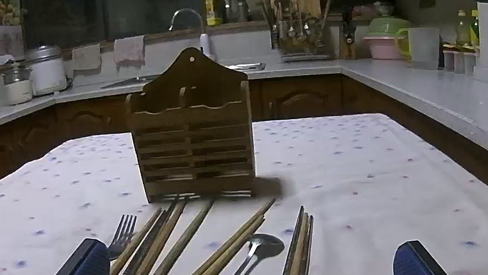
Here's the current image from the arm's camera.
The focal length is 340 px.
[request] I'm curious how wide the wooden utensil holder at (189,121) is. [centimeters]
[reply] 14.8 cm.
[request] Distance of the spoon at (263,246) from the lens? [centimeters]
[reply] 30.3 cm.
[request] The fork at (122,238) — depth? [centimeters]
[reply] 33.1 cm.
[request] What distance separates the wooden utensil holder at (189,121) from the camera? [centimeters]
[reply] 38.9 cm.
